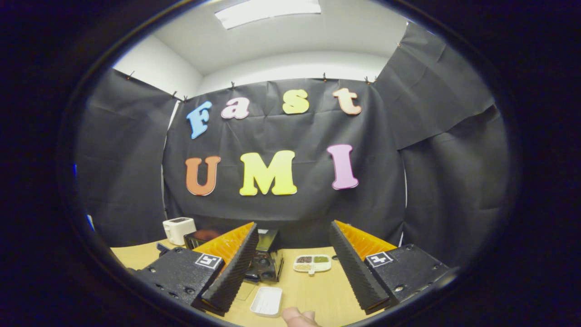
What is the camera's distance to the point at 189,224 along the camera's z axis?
2.233 ft

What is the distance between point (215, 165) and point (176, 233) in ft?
1.910

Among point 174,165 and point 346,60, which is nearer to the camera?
point 174,165

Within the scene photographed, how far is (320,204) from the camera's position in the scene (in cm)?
82.0

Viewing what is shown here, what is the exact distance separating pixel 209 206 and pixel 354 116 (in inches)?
49.34

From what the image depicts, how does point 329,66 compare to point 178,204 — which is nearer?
point 178,204

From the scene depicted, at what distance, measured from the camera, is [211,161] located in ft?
3.008

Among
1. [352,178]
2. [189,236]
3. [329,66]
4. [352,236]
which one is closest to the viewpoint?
[352,236]

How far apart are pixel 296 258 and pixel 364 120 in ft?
3.469

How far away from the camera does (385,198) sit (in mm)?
780

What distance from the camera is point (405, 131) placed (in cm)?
72.1

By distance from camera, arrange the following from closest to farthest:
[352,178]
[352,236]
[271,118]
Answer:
[352,236] → [352,178] → [271,118]

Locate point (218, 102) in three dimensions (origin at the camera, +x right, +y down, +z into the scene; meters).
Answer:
(-0.642, -0.641, 1.053)

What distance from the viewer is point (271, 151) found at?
0.946 m

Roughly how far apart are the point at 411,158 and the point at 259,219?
1.050 m

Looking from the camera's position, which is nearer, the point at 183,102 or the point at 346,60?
the point at 183,102

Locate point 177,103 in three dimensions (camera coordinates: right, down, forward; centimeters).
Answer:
(-124.9, -78.2, 108.5)

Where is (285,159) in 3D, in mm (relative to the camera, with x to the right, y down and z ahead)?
(-40, -51, 921)

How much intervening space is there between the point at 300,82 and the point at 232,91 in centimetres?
60.8

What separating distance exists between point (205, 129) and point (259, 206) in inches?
31.49

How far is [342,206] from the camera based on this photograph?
0.818 meters

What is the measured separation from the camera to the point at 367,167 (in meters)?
0.861

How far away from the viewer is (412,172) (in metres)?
0.677
